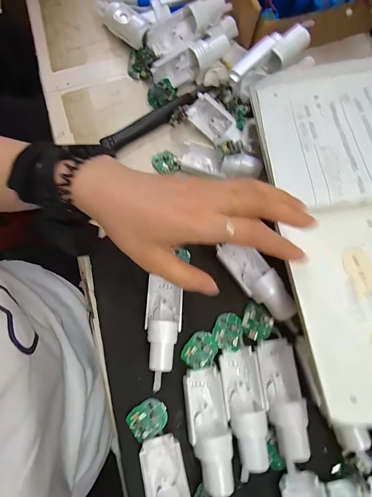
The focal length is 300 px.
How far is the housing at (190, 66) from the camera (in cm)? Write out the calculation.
Edges: (153, 82), (231, 44)
Physical span: about 10.5 cm
Span in pixels = sqrt((231 - 153)^2 + (82 - 44)^2) = 87 px
Depth = focal length * physical span / span in pixels = 300 * 10.5 / 87 = 36.2 cm
